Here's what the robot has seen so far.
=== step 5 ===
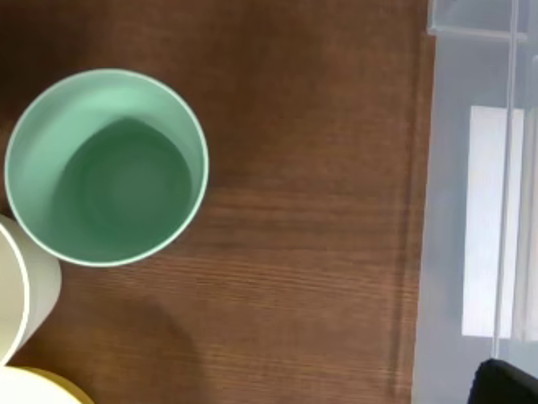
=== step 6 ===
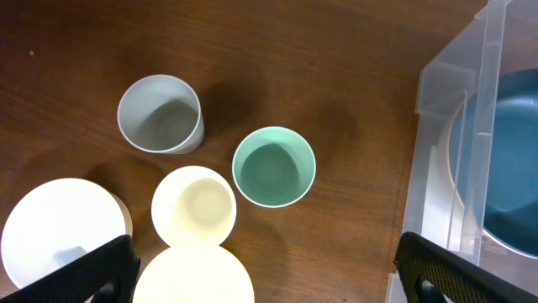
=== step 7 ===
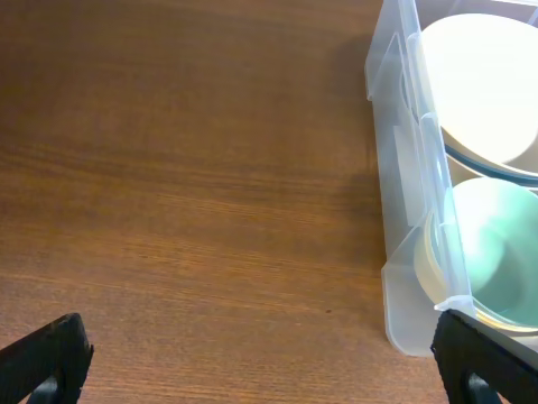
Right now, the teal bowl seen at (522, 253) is 31 cm from the gripper tips.
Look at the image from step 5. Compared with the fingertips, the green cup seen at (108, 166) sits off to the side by 6 cm left.
